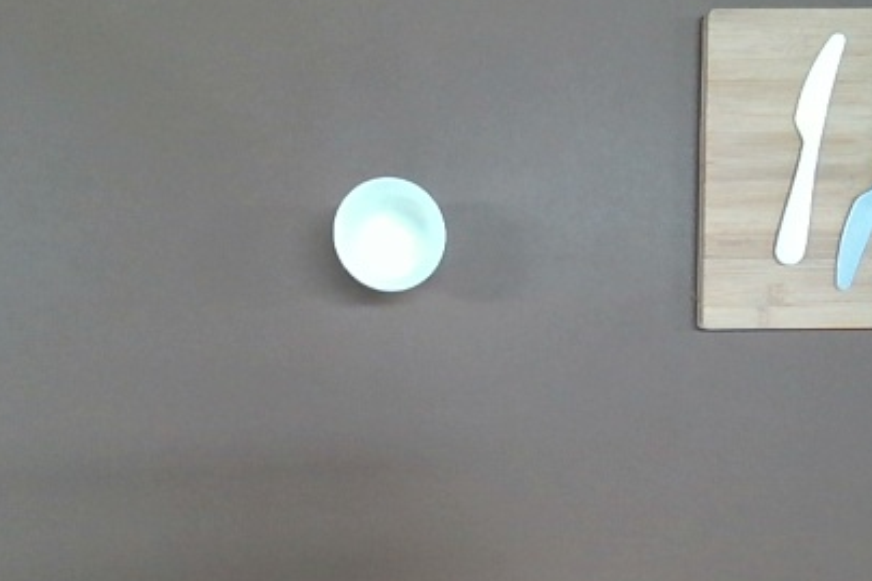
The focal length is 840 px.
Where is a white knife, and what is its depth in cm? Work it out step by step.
Position in the image: (810, 113)
Edges: (785, 262), (827, 41)
Span in pixels = √((827 - 785)² + (262 - 41)²) = 225 px
Real span ≈ 16.4 cm
Distance from the camera = focal length · real span / span in pixels = 840 · 16.4 / 225 = 61.2 cm
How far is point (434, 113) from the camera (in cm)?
63.3
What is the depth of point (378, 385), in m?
0.66
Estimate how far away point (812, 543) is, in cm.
68.3
